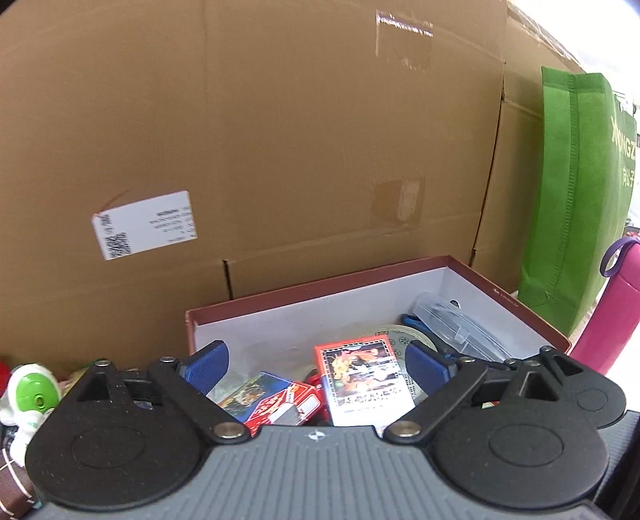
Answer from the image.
Of point (117, 106) and the red-rimmed box seen at (518, 307), the lower depth value goes to point (117, 106).
Point (95, 213) has a depth from the camera of 0.172 m.
The estimated depth of point (136, 67) from the camera is 0.134 m.
